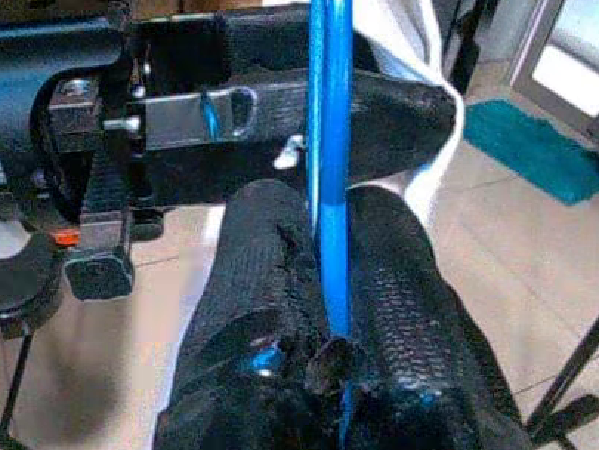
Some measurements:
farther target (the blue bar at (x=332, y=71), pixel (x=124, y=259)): pixel (x=124, y=259)
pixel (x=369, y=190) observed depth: 9.2 cm
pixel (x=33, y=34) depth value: 11.9 cm
